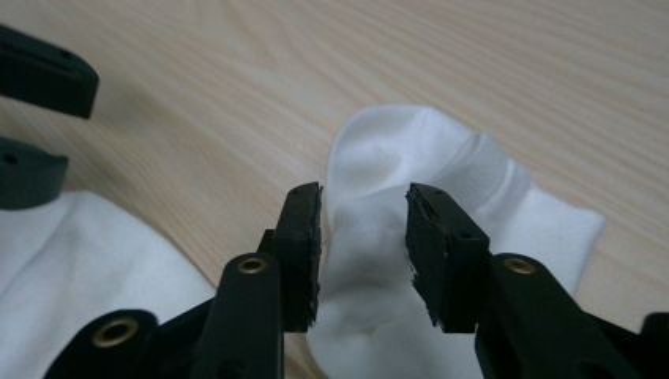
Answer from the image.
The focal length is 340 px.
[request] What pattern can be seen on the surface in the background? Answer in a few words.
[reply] Light wood grain
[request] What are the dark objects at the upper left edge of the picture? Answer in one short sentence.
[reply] They look like the jaws of another robot gripper.
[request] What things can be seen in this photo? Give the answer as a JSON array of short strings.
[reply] ["white fabric item in the middle", "white fabric item at the left", "black gripper jaws in the foreground", "parts of another dark gripper at the upper left", "light wooden surface"]
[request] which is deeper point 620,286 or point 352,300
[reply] point 620,286
